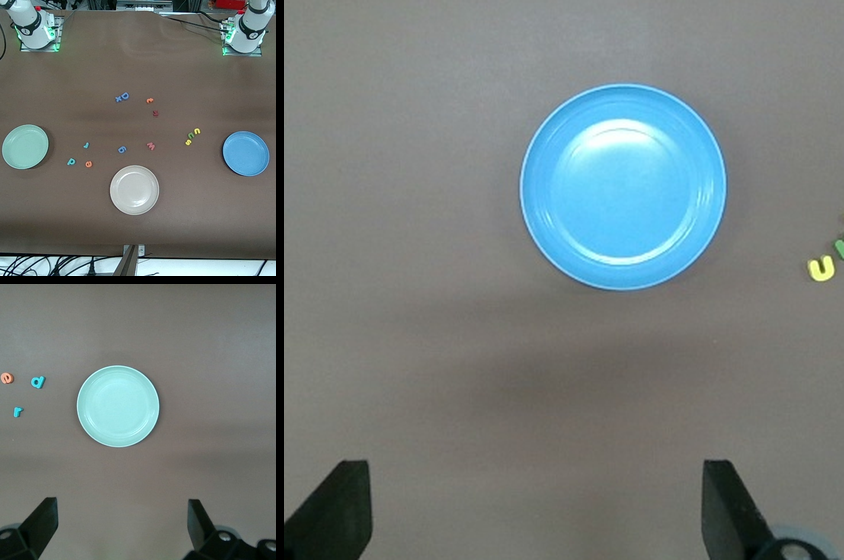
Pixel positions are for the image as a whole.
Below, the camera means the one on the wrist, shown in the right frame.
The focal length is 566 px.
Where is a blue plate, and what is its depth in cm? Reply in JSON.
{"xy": [624, 188], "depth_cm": 55.9}
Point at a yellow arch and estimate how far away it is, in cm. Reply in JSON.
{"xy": [821, 268], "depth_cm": 58.0}
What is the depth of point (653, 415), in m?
0.60
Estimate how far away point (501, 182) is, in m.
0.56
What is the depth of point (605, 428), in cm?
60.5
